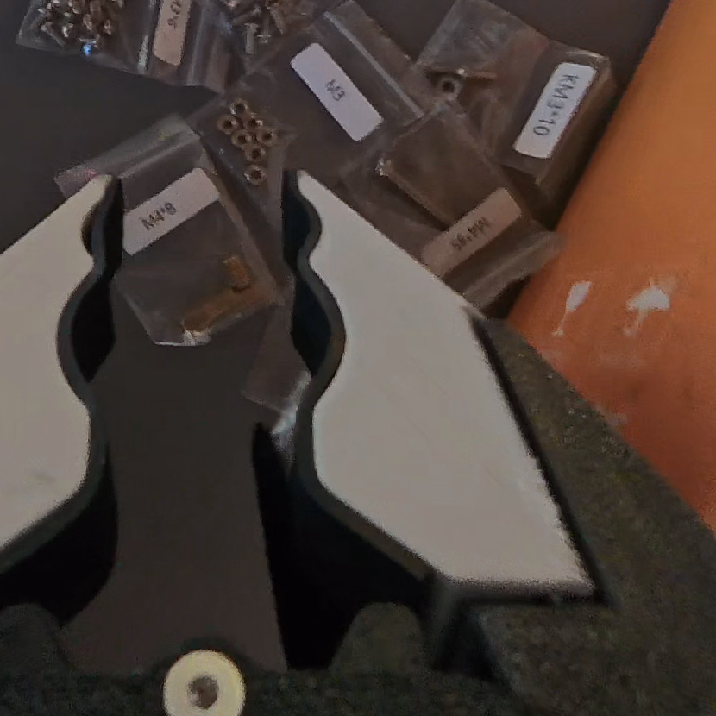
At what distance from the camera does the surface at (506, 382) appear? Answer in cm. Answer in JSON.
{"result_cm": 9.1}

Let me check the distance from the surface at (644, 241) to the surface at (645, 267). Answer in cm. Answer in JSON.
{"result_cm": 0.8}

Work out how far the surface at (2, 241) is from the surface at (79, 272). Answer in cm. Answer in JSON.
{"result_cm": 9.2}

